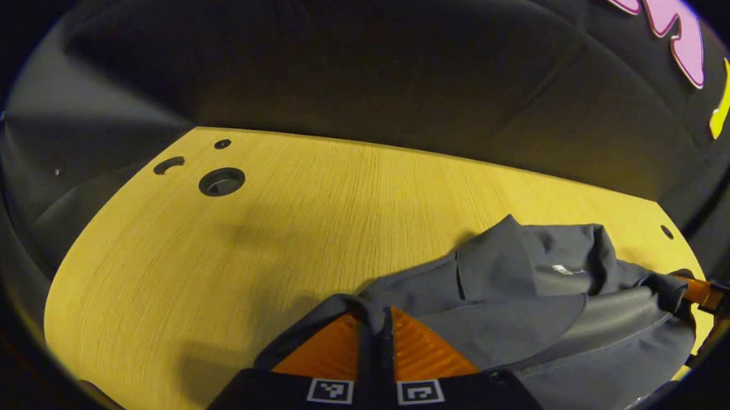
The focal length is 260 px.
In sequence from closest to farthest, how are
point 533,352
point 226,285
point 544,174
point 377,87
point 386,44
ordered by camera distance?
point 533,352 < point 226,285 < point 386,44 < point 377,87 < point 544,174

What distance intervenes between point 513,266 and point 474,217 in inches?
3.42

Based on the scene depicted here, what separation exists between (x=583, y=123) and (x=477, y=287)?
283 mm

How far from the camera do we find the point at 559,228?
230 millimetres

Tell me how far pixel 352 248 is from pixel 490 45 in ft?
0.836

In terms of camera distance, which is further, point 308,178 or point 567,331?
point 308,178

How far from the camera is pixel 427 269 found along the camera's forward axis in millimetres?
196

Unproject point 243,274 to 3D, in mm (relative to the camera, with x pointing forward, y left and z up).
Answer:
(178, 94, -60)

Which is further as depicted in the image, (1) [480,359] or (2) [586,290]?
(2) [586,290]

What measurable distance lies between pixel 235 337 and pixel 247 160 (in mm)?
227

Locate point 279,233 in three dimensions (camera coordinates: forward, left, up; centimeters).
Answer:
(21.5, 7.4, -2.8)

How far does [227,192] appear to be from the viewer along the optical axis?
0.246 meters

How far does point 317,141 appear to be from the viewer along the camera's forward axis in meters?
0.330

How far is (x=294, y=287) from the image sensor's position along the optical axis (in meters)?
0.177

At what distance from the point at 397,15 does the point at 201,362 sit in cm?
34.9

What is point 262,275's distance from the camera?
0.180m

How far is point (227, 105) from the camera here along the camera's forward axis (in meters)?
0.284

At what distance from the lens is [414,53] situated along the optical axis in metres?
0.211

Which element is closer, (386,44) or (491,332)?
(491,332)

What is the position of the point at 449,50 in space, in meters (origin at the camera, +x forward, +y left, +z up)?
(0.202, -0.080, 0.170)

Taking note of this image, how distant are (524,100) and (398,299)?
26.8 centimetres

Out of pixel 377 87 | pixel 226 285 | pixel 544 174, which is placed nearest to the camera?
pixel 226 285

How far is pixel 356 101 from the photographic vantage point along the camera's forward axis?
0.272 meters
